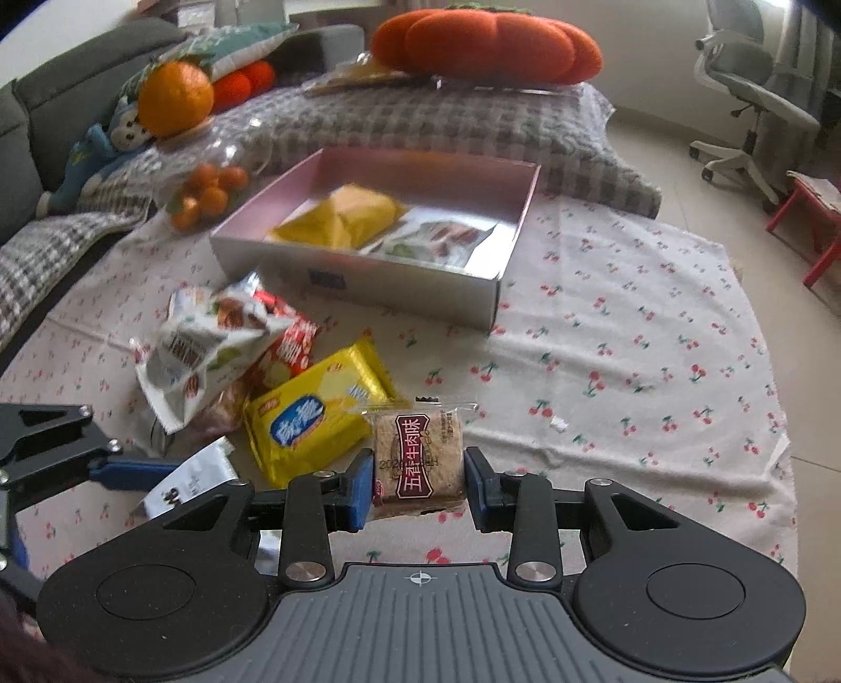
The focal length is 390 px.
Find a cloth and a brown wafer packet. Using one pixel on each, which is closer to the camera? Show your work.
Cloth: pixel (626, 333), depth ≈ 25.2 cm
Brown wafer packet: pixel (419, 444), depth ≈ 13.0 cm
Depths: 13.0 < 25.2
Closer to the camera: brown wafer packet
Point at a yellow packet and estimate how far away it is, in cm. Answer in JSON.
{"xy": [305, 423], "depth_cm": 19.8}
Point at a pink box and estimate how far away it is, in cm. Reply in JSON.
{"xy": [486, 193], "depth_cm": 36.9}
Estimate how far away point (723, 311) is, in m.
0.26
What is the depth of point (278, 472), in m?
0.19
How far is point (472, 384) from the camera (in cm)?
23.4
